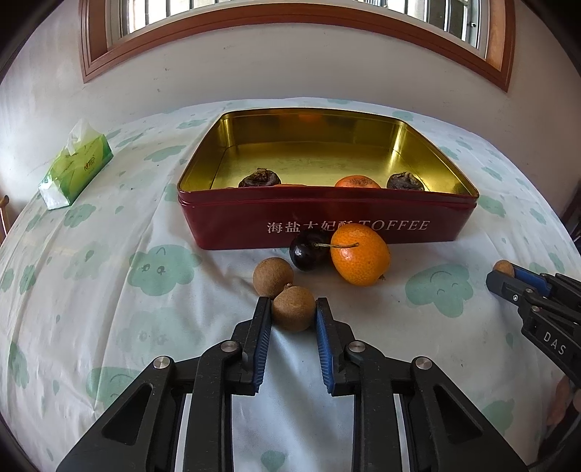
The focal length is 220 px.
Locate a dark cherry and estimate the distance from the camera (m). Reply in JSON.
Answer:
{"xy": [307, 253], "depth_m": 0.132}

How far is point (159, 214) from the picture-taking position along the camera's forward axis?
18.3 cm

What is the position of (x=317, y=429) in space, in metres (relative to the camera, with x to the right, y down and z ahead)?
(0.013, 0.093, 0.084)

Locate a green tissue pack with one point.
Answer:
(76, 165)

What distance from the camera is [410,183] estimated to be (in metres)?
0.180

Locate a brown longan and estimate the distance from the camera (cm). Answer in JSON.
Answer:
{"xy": [293, 312], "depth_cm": 10.8}

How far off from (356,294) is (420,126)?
0.453 meters

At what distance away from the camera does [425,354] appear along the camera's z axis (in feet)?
0.353

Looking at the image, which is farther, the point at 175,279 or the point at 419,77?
the point at 419,77

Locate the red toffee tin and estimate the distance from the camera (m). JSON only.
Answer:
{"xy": [327, 223], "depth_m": 0.144}

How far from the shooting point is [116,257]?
5.89 inches

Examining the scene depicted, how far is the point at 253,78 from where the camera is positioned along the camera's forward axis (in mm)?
491

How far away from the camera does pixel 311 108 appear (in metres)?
0.238

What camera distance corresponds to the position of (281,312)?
10.9 cm

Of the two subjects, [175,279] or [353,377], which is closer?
[353,377]

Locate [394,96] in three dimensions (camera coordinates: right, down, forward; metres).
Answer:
(0.309, -0.453, 0.511)

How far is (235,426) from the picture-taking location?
84 millimetres

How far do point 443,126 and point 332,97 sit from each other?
322 millimetres

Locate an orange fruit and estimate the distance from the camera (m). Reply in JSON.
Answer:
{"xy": [358, 181], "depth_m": 0.161}

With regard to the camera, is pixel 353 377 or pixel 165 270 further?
pixel 165 270

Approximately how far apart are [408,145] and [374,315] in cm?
23.3

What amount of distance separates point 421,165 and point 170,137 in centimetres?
38.8
